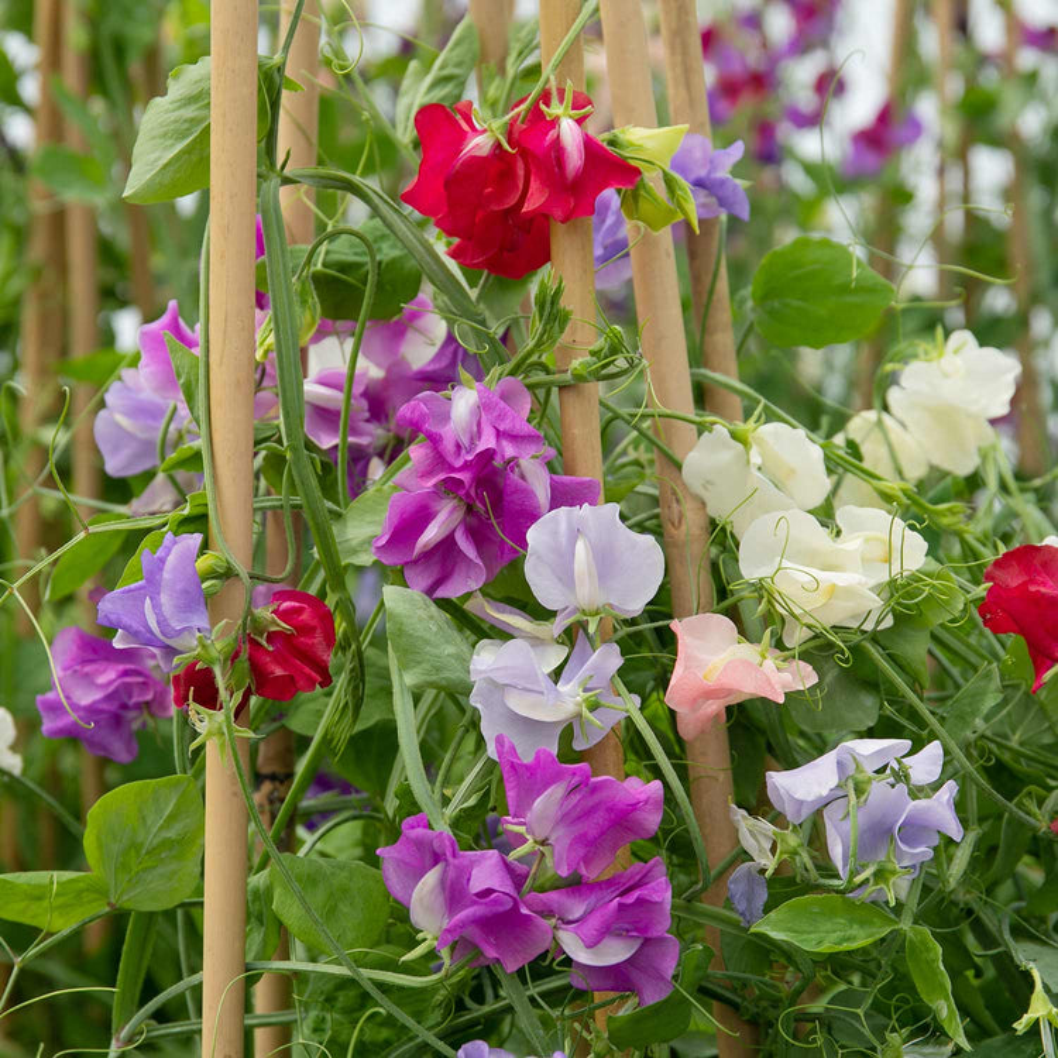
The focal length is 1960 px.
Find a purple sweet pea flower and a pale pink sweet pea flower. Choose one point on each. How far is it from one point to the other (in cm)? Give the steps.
Purple sweet pea flower: at (840, 768), depth ≈ 52.3 cm
Pale pink sweet pea flower: at (724, 672), depth ≈ 52.1 cm
Gap across the image ≈ 4.0 cm
Depth gap = 52.3 - 52.1 = 0.2 cm
Total distance = sqrt(gap across the image^2 + depth gap^2) = sqrt(4.0^2 + 0.2^2) = 4.0 cm
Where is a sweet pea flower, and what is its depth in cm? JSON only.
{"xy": [463, 897], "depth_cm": 49.8}
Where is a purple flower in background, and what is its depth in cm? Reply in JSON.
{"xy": [146, 402], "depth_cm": 63.8}
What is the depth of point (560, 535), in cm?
51.5
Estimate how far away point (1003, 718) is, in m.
0.61
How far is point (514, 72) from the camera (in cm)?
61.6
